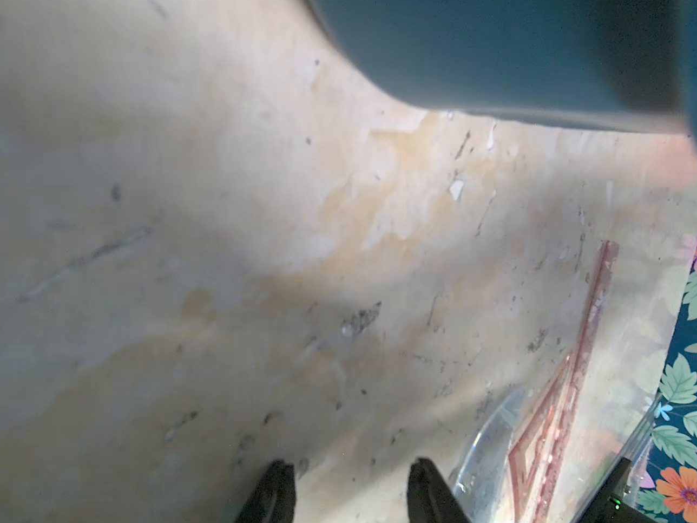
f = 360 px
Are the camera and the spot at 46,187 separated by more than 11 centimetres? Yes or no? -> no
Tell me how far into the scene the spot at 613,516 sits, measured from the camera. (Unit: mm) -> Its depth is about 389 millimetres.
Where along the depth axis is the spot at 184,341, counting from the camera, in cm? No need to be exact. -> 7 centimetres from the camera.
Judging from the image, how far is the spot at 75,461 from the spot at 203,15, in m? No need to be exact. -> 0.07 metres
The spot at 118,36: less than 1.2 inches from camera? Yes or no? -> no
